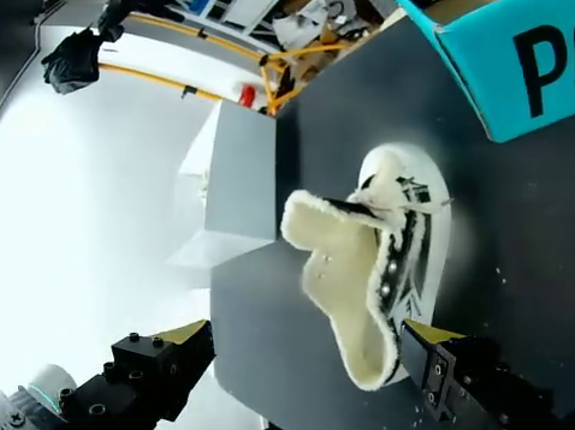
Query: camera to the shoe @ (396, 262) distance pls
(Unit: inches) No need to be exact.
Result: It's 7 in away.
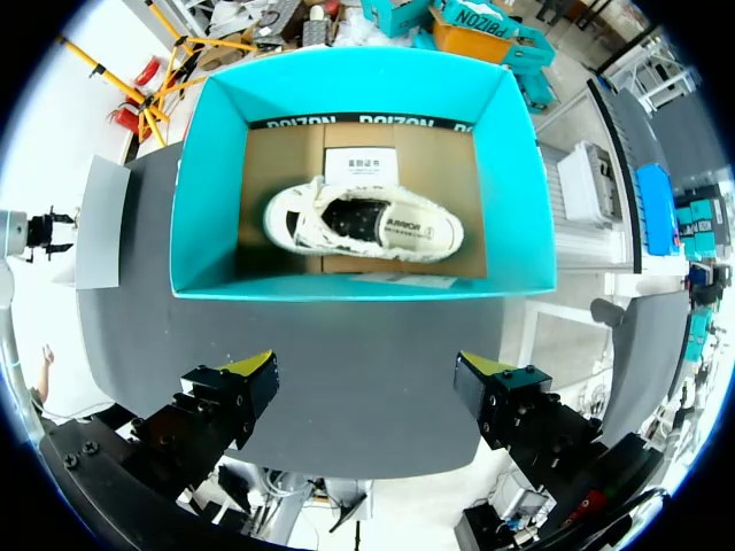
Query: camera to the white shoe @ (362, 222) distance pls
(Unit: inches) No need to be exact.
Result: It's 11 in away.
